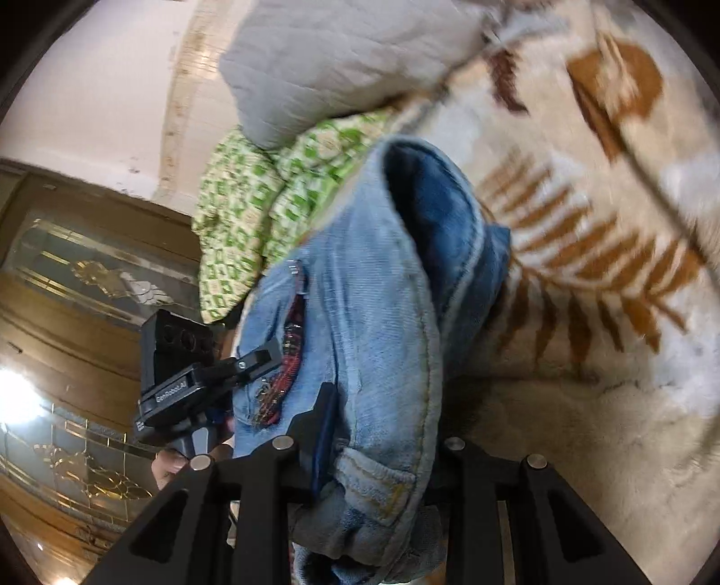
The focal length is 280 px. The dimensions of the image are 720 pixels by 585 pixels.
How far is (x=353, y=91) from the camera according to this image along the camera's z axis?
0.26 meters

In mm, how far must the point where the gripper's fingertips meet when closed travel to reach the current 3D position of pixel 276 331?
84

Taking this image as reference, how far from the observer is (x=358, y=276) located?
0.09 metres

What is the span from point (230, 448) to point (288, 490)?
172 millimetres

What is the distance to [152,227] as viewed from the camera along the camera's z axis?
944 millimetres

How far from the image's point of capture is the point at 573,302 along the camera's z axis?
9.3 cm

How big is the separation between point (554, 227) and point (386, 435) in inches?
4.87

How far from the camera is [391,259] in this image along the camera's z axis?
0.08 meters

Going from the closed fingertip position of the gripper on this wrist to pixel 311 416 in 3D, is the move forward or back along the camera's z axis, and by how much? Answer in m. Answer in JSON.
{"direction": "back", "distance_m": 0.038}

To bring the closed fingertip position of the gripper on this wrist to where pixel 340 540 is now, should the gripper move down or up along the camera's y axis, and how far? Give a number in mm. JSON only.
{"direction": "down", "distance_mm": 32}

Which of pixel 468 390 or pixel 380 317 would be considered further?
pixel 468 390

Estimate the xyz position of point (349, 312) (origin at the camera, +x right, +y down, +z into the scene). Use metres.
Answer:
(-0.005, -0.002, 0.096)

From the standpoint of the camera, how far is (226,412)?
207 mm

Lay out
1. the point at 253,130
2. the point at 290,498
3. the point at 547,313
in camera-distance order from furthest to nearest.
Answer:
1. the point at 253,130
2. the point at 547,313
3. the point at 290,498

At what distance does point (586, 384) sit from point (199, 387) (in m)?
0.19

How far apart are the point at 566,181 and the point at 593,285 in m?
0.06

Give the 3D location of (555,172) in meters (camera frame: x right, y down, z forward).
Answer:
(0.106, -0.081, 0.111)

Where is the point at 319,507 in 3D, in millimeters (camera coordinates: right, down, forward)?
(-14, 59, 70)

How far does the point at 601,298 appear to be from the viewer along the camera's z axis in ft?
0.27

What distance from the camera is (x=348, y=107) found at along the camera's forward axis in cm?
30.3

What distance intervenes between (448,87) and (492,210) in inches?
7.68

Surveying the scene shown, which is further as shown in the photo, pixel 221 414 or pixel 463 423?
pixel 221 414

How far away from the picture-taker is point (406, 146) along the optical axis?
91mm

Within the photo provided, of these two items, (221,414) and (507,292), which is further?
(221,414)

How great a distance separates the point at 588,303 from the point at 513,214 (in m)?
0.07

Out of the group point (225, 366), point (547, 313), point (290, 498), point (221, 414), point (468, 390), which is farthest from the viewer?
point (221, 414)

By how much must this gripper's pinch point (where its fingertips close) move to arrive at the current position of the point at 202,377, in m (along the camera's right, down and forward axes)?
(-0.098, -0.001, 0.013)
